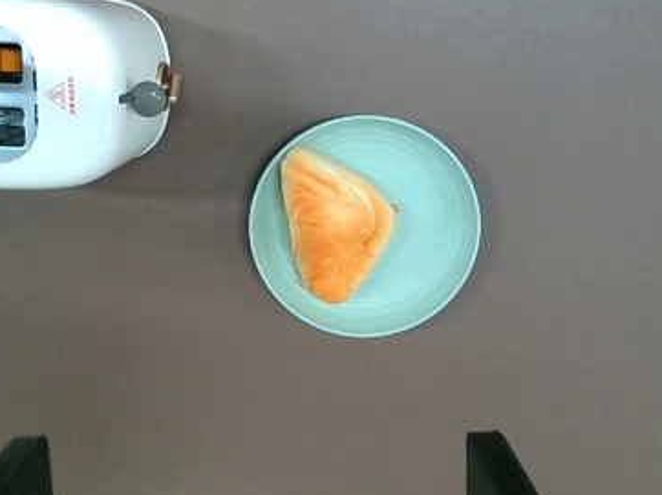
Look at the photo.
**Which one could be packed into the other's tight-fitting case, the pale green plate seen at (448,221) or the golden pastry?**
the golden pastry

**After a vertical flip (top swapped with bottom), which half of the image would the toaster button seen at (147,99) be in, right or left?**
left

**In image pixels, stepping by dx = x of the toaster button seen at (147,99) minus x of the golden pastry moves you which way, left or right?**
left

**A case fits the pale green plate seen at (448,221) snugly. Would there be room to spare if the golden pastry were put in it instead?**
yes

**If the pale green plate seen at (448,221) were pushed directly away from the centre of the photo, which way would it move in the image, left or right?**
right

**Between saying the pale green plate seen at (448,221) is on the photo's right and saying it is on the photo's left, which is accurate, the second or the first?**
the first

